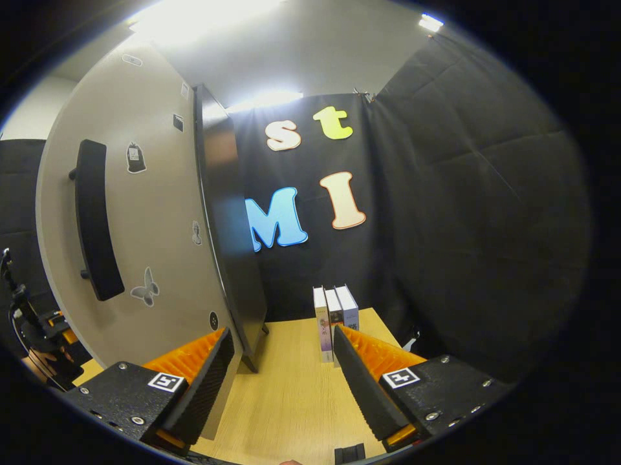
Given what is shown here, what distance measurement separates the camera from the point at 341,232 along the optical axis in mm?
966

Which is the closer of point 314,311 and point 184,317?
point 184,317

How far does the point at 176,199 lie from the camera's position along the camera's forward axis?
288 mm

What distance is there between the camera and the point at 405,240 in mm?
860

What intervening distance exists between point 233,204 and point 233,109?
1034 millimetres

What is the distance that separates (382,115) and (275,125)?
0.612m

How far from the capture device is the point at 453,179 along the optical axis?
0.594 meters

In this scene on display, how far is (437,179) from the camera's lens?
2.201ft

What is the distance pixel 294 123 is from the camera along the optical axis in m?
1.055

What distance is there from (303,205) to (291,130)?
52.0cm

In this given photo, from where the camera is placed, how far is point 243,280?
51.0cm

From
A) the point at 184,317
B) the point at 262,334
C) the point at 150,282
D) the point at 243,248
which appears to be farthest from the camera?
the point at 262,334

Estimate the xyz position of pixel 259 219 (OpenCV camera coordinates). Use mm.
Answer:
(-246, -73, 976)

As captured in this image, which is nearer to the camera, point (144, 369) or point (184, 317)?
point (144, 369)

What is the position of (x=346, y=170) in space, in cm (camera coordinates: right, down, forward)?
(18.8, -35.1, 99.9)

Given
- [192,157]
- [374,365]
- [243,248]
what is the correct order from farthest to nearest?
[243,248] > [192,157] > [374,365]

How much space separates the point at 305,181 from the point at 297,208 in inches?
6.54

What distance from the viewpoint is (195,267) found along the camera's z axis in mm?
315

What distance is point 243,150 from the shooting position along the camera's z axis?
1.031 metres

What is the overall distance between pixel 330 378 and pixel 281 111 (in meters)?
1.460

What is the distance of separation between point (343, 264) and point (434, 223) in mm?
463

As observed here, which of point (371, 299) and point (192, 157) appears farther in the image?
point (371, 299)

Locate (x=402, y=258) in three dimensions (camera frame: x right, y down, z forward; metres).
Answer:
(0.422, 0.131, 0.880)
